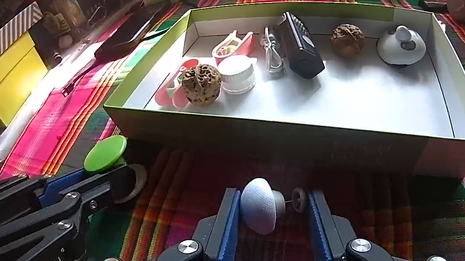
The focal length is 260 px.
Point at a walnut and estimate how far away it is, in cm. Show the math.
Position in the image: (202, 80)
Edges: (181, 81), (220, 87)
Size in the image = √((220 − 181)² + (87 − 81)²) = 39 px
Real size ≈ 2.8 cm
Depth = focal length × real size ÷ size in the image = 260 × 2.8 ÷ 39 = 18.7 cm
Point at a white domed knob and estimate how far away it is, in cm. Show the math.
Position in the image: (262, 205)
Edges: (242, 191), (276, 220)
Size in the image = √((276 − 242)² + (220 − 191)²) = 45 px
Real size ≈ 2.0 cm
Depth = focal length × real size ÷ size in the image = 260 × 2.0 ÷ 45 = 11.6 cm
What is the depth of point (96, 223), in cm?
14.0
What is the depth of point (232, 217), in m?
0.10
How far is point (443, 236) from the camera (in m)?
0.11
